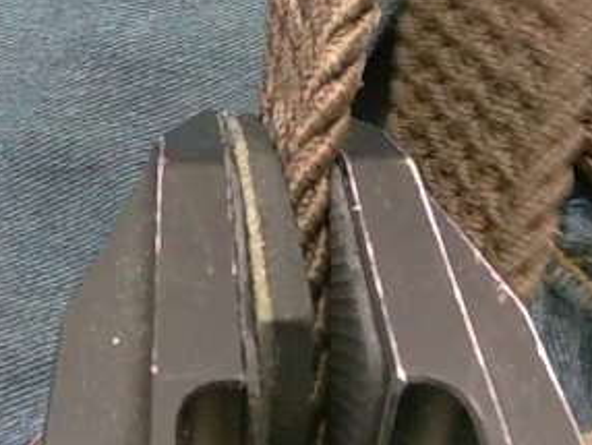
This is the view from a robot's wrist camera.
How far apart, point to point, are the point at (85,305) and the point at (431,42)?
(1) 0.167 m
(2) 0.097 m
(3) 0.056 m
(3) 0.056 m
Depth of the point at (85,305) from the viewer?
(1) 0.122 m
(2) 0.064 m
(2) 0.064 m
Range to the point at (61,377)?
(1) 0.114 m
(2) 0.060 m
(2) 0.060 m
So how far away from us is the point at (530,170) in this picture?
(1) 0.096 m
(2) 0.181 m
(1) 0.096 m
